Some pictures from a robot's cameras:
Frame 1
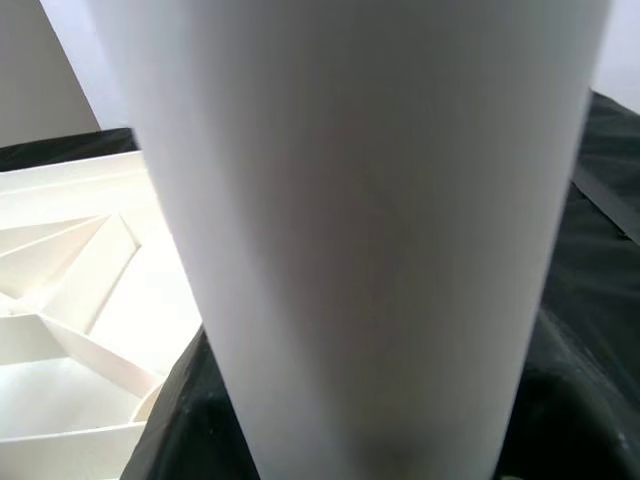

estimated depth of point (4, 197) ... 14.2 inches
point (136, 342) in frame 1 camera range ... 9.5 inches
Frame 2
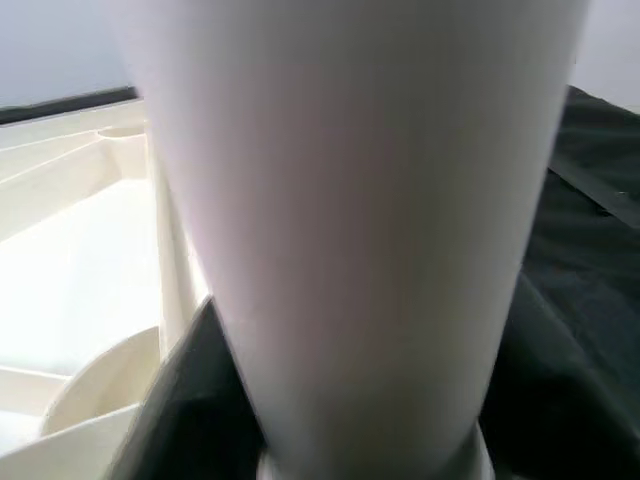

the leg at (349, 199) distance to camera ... 1.8 inches
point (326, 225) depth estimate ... 1.9 inches
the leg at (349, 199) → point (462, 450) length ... 1.8 inches
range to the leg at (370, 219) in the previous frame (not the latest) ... 1.8 inches
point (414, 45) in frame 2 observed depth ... 1.6 inches
